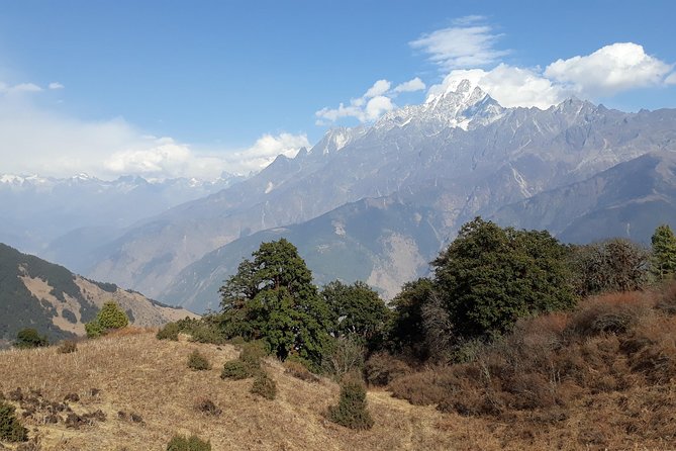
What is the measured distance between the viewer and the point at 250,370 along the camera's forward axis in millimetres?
26047

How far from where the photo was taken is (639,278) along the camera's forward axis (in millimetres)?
44438

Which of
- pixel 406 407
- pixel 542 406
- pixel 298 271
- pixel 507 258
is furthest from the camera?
pixel 298 271

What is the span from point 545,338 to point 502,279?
33.6 feet

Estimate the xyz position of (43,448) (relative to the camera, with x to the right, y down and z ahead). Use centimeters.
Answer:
(-884, 670, 1323)

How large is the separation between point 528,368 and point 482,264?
559 inches

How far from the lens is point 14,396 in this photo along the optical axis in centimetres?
1777

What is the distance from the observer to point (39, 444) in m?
13.3

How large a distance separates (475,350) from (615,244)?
24.8 m

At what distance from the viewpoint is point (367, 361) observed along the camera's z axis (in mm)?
51219

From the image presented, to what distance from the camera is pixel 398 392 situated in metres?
30.6

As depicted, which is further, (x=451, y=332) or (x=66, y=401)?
(x=451, y=332)

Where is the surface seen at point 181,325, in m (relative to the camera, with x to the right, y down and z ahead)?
(-12.91, 8.20, 36.25)

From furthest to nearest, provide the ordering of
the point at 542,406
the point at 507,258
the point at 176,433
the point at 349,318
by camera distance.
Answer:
the point at 349,318
the point at 507,258
the point at 542,406
the point at 176,433

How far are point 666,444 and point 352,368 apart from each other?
34.7m

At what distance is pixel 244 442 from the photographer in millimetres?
18188

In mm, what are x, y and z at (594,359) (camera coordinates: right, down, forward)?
(14032, 7320, 24047)

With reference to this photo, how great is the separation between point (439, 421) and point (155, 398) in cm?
1501

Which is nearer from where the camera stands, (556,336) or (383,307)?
(556,336)

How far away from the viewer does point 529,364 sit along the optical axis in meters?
25.9

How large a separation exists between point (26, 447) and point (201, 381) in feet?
38.6

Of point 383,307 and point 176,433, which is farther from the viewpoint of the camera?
point 383,307

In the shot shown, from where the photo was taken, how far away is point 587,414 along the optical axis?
2070 centimetres
